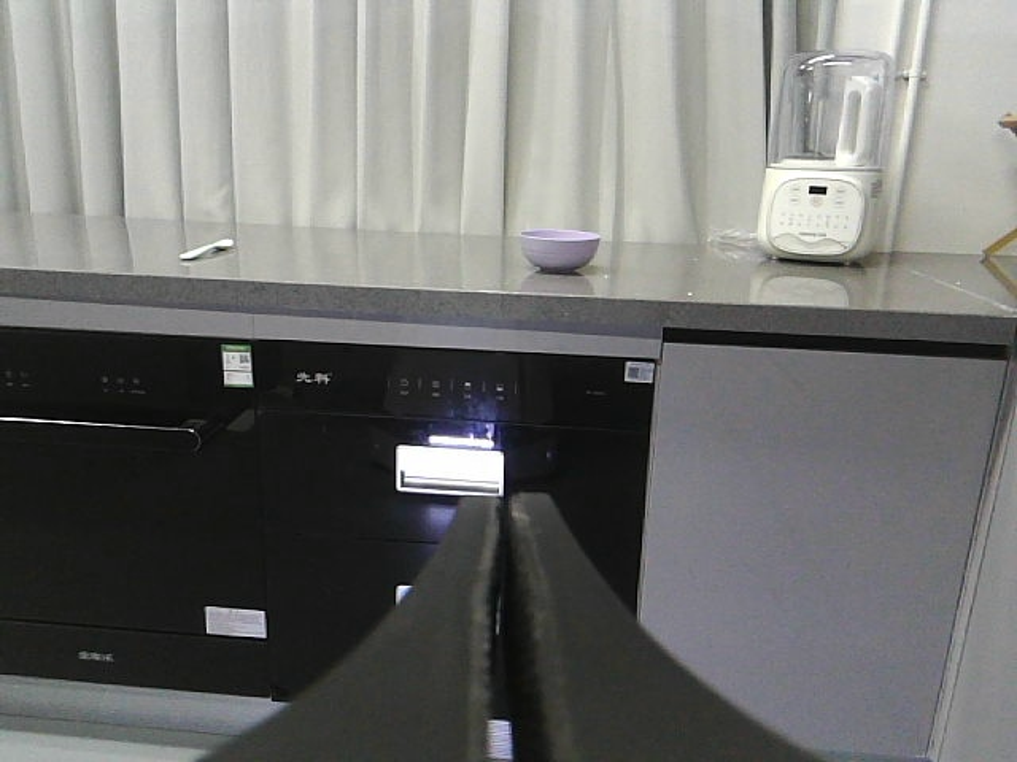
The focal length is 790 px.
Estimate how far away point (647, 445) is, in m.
1.154
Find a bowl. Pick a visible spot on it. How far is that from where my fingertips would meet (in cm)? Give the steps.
Where the fingertips would meet: pixel (509, 554), depth ≈ 12.0 cm
Bowl: pixel (552, 250), depth ≈ 121.8 cm
Forward = object depth - fingertip depth = 121.8 - 12.0 = 109.8 cm
Right of the fingertips ≈ 6.7 cm
Down from the fingertips ≈ -19.4 cm
Total distance = sqrt(forward^2 + right^2 + down^2) = sqrt(109.8^2 + 6.7^2 + (-19.4)^2) = 111.7 cm
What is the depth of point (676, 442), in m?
1.146
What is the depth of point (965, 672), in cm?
116.1
